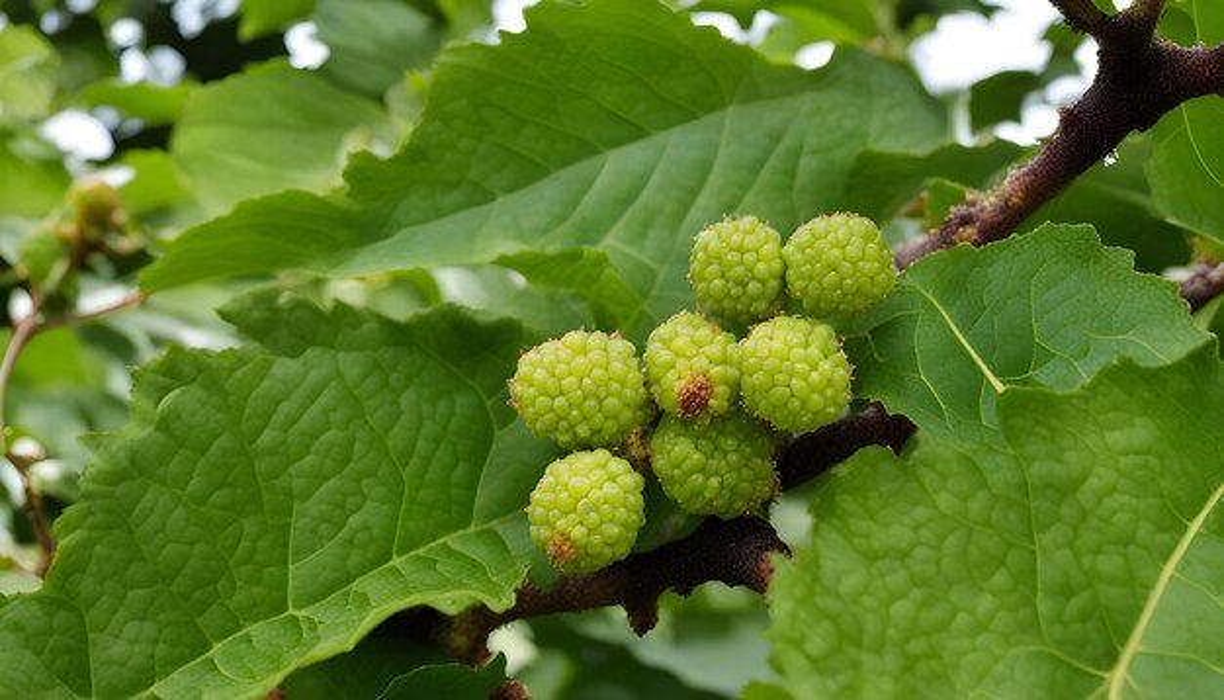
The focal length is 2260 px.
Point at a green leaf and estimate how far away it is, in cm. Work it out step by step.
Position in the image: (1011, 327)
Edge pixels: (851, 358), (1176, 292)
Span in the image = sqrt((1176 - 851)**2 + (358 - 292)**2) = 332 px
True span ~ 3.7 cm
Distance = focal length * true span / span in the image = 2260 * 3.7 / 332 = 25.2 cm
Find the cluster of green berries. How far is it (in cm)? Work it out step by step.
Position in the image: (699, 386)
Edge pixels: (530, 526), (878, 233)
Span in the image = sqrt((878 - 530)**2 + (526 - 233)**2) = 455 px
True span ~ 5.1 cm
Distance = focal length * true span / span in the image = 2260 * 5.1 / 455 = 25.3 cm
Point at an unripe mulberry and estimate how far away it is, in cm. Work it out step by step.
Position in the image: (581, 390)
Edge pixels: (511, 386), (646, 393)
Span in the image = sqrt((646 - 511)**2 + (393 - 386)**2) = 135 px
True span ~ 1.5 cm
Distance = focal length * true span / span in the image = 2260 * 1.5 / 135 = 25.1 cm
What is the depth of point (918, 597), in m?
0.227
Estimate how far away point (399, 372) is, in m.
0.270
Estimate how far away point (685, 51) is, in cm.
29.3
